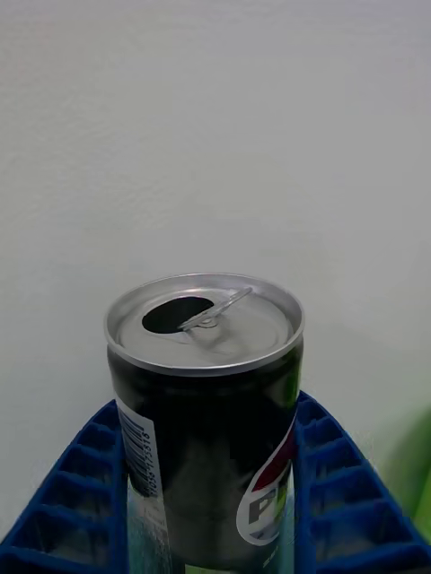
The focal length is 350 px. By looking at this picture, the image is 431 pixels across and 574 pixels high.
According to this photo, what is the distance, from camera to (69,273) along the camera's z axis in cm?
17.8

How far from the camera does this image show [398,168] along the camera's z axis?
198mm

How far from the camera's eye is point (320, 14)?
16.0 centimetres

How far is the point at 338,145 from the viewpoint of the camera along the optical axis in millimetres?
183

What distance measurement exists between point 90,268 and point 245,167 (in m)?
0.093

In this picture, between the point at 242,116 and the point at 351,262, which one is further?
the point at 351,262

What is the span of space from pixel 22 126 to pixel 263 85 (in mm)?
111

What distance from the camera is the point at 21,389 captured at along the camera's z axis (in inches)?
7.78

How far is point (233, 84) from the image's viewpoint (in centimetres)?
16.1

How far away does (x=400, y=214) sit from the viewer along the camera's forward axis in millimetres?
210

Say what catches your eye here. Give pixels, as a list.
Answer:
- aluminum can (205, 417)

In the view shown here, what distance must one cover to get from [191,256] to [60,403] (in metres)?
0.115

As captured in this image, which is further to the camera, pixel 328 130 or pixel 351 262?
pixel 351 262

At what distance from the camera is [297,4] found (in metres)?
0.158

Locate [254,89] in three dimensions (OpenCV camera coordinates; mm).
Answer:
(19, -93, 163)

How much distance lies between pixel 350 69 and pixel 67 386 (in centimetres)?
22.3

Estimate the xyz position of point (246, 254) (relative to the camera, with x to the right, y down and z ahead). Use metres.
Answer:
(0.018, -0.019, 0.195)
